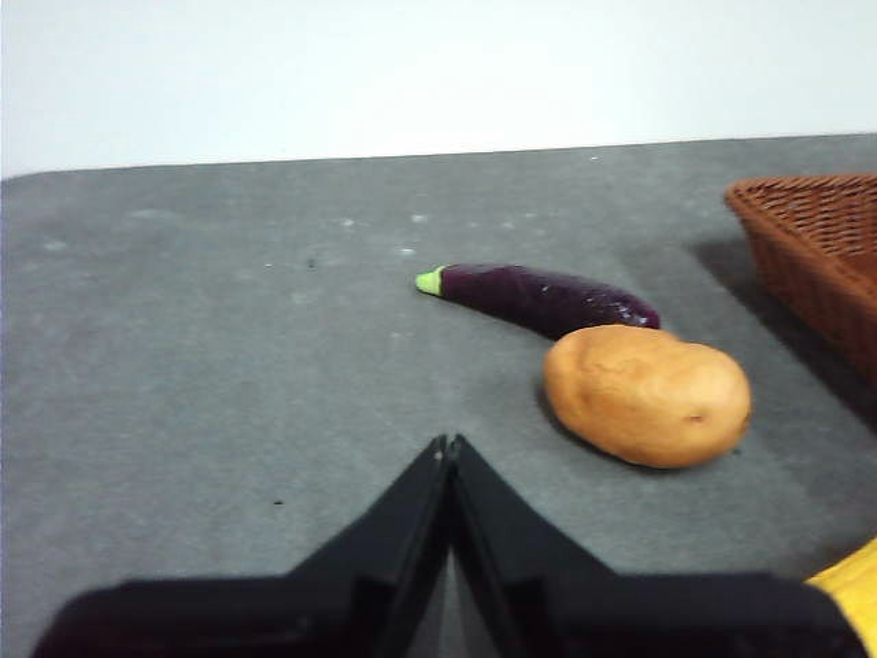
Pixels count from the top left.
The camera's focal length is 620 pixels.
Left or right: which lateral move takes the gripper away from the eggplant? Left.
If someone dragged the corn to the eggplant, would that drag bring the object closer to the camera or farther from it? Farther.
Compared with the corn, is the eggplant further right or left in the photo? Left.
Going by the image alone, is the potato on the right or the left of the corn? Left.
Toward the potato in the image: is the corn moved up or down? Up.
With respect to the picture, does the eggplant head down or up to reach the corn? Down.
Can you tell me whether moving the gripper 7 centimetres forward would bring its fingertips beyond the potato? No.
